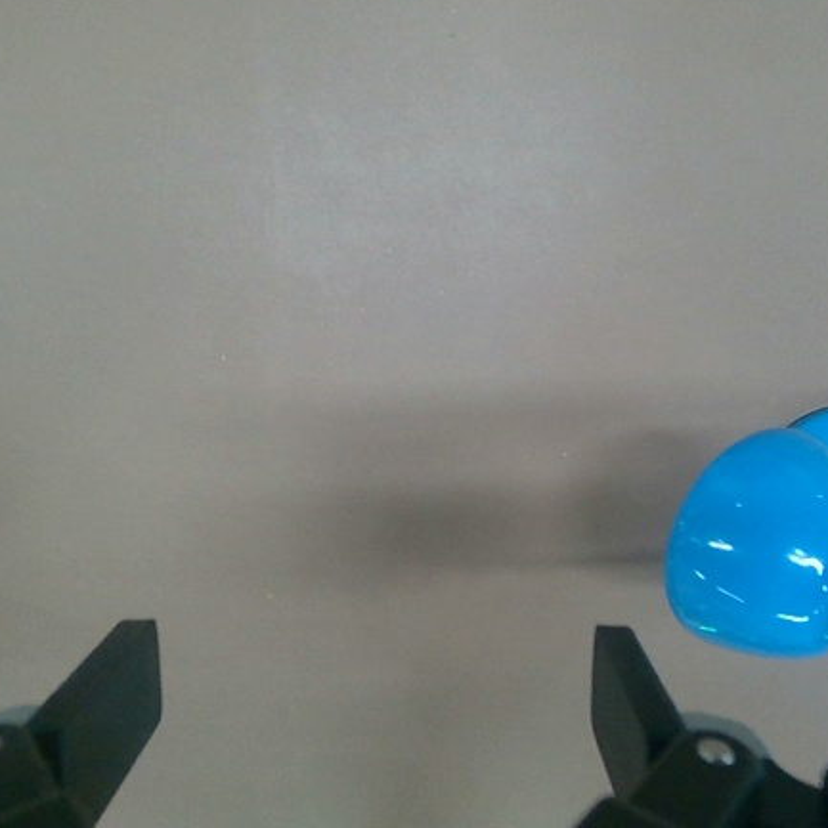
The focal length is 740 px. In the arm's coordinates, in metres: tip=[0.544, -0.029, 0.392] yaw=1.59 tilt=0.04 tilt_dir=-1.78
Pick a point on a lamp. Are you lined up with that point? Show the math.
Lamp: at (792, 561)
Where the gripper would land: (434, 394)
Offset right in the picture: about 0.165 m
Offset up in the picture: about -0.043 m
Picture right, in the arm's axes = (cos(yaw), sin(yaw)) = (cos(1.59), sin(1.59)) = (-0.019, 1.000)
Picture up, in the arm's axes = (-sin(yaw), cos(yaw)) = (-1.000, -0.019)
Move = offset right * picture right + offset up * picture up = 0.165 * (-0.019, 1.000) + (-0.043) * (-1.000, -0.019) = (0.040, 0.166) m
Target = tip + move = (0.544, -0.029) + (0.040, 0.166) = (0.584, 0.137) m
Length of the move = sqrt(0.040^2 + 0.166^2) = 0.171 m
Lined up (within 0.02 m)? 0.171 >= 0.02, so no
